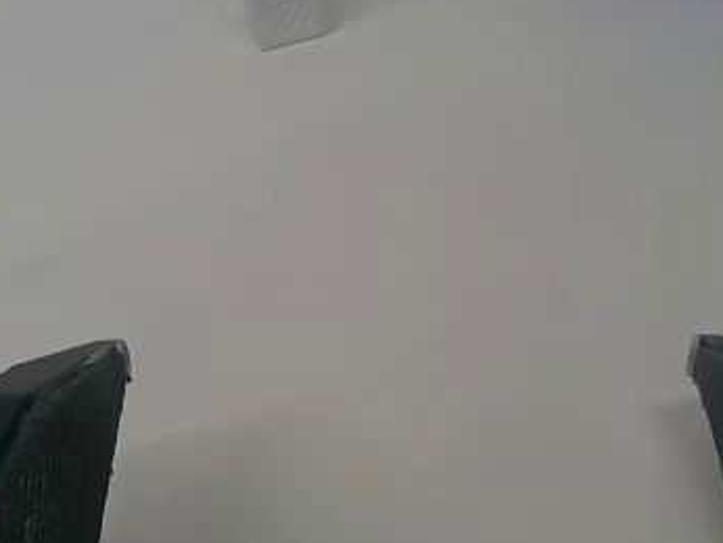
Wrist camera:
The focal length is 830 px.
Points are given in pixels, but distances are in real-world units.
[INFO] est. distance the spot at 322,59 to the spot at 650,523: 14.5 cm.
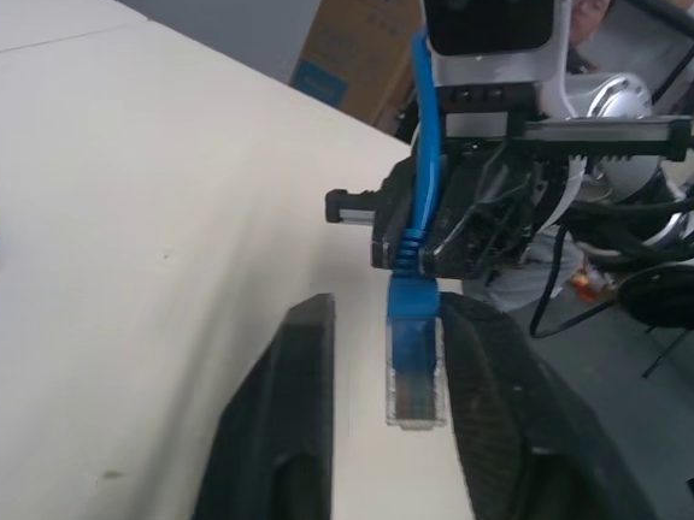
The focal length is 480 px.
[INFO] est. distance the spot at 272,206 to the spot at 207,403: 17.6 cm.
